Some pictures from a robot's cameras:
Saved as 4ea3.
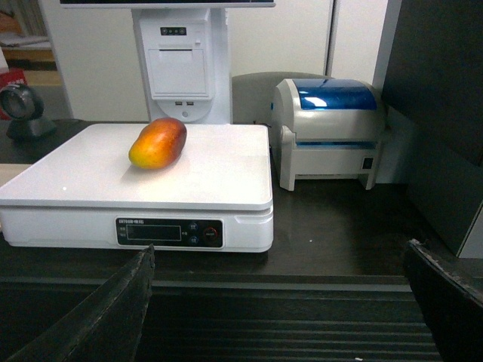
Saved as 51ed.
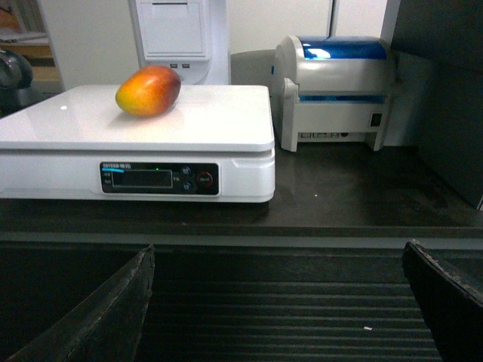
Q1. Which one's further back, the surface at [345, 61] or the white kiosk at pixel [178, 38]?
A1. white kiosk at pixel [178, 38]

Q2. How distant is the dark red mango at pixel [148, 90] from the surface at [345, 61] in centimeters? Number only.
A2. 28.7

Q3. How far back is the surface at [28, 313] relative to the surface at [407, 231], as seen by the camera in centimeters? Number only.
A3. 5.8

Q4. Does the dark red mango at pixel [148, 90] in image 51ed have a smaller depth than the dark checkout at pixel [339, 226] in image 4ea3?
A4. yes

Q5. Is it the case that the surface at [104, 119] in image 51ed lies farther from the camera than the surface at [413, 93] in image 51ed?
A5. no

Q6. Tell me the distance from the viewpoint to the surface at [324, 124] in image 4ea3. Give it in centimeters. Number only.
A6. 49.1

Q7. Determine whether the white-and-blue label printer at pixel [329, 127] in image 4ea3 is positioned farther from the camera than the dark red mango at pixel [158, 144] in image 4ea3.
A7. yes

